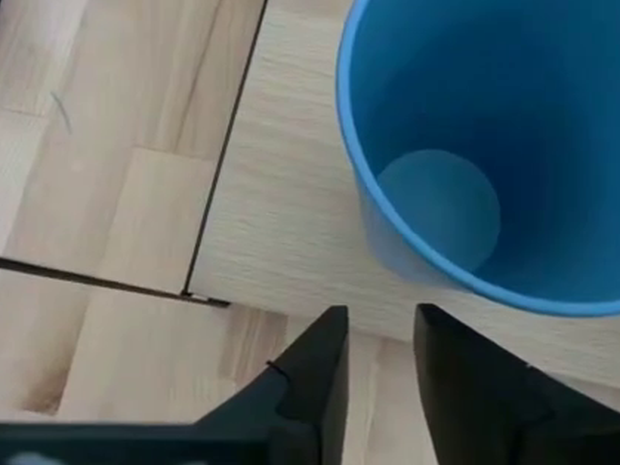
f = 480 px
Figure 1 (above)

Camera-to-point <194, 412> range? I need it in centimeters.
21.7 centimetres
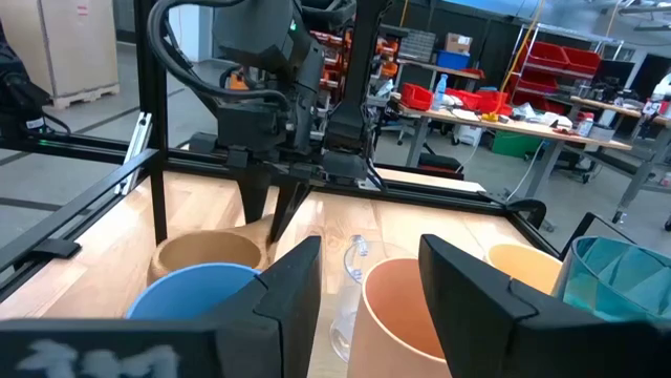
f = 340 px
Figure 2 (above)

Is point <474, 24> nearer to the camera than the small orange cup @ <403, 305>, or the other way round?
the small orange cup @ <403, 305>
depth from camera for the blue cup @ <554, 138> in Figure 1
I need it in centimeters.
14.3 centimetres
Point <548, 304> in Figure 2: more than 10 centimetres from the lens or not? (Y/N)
N
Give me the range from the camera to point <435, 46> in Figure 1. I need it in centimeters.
12.7 centimetres
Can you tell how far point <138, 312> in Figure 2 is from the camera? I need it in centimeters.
17.2 centimetres
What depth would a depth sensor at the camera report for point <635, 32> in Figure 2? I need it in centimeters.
432.9 centimetres
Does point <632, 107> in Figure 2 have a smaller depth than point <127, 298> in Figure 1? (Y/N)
N
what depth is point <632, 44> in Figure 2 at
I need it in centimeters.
431.5 centimetres
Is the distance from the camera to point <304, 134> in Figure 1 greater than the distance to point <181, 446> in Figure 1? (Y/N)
Y
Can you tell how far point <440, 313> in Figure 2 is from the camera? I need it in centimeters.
8.9 centimetres
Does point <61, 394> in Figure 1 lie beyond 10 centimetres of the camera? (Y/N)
Y
